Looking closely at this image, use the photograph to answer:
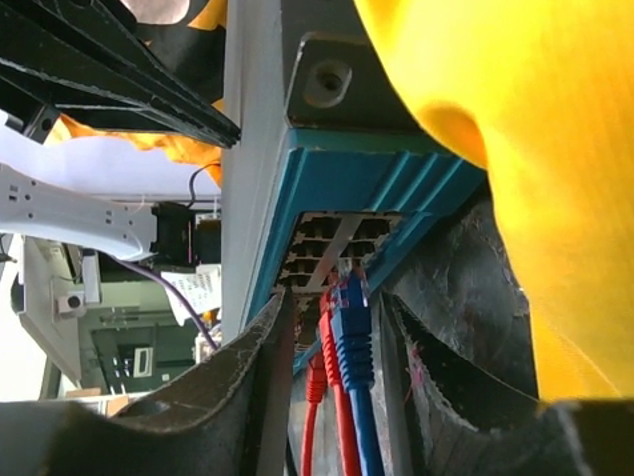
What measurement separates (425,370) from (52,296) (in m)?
1.128

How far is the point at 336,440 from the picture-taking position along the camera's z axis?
274 millimetres

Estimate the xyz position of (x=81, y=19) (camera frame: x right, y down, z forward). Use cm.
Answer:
(-9.0, -8.4, 20.3)

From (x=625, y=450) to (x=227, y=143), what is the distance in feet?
0.732

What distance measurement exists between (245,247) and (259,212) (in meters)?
0.059

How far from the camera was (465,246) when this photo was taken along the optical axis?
13.6cm

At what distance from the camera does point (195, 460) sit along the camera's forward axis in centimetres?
5.2

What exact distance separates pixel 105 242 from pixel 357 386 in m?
0.531

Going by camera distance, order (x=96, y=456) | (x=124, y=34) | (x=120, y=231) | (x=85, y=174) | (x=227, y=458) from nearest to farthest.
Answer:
1. (x=96, y=456)
2. (x=227, y=458)
3. (x=124, y=34)
4. (x=120, y=231)
5. (x=85, y=174)

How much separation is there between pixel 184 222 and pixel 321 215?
603mm

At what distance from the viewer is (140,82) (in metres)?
0.217

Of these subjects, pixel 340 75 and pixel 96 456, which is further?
pixel 340 75

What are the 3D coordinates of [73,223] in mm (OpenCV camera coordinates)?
(-262, -16, 573)

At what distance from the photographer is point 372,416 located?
142 mm

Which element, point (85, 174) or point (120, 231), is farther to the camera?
point (85, 174)

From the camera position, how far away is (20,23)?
0.192 m

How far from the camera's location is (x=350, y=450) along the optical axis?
14.4cm

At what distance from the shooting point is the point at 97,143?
39.37 inches

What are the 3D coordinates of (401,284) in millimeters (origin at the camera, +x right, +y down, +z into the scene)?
(29, 16, 180)

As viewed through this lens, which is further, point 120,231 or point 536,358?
point 120,231

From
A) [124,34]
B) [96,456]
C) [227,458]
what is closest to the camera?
[96,456]

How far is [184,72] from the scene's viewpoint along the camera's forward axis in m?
0.626

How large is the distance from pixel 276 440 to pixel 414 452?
34 mm
